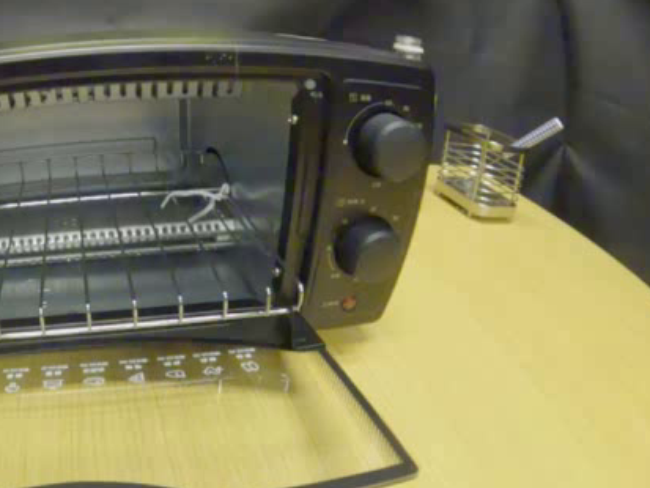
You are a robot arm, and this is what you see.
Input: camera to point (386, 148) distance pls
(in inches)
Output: It's 9.8 in away.
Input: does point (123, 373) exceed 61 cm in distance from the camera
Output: No
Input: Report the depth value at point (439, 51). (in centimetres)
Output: Maybe 85.6 cm.
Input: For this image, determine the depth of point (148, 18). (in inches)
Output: The camera is 24.6 in from point (148, 18).
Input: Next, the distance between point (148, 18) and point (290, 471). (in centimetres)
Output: My estimate is 66.7 cm.
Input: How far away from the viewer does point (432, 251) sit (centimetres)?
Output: Roughly 48.3 cm from the viewpoint.
